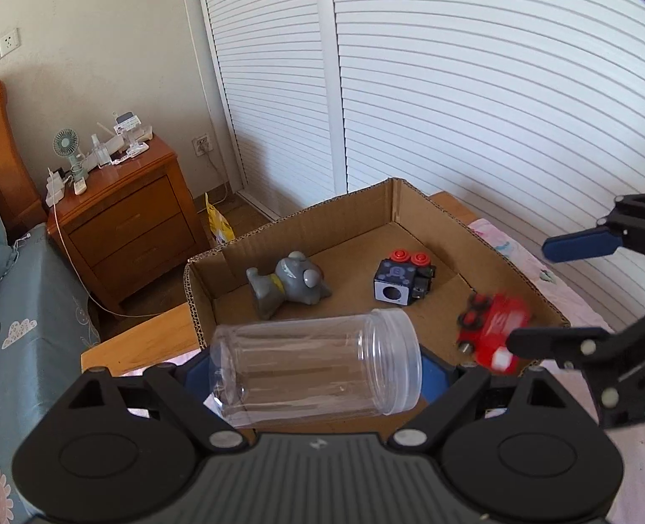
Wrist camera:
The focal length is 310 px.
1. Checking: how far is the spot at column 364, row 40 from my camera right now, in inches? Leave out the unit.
18.9
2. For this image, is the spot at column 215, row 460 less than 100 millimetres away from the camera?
Yes.
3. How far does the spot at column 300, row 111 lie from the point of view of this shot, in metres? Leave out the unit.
0.795
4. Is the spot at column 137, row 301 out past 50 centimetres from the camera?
Yes.
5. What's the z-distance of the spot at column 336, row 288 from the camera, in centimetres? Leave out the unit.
31.7
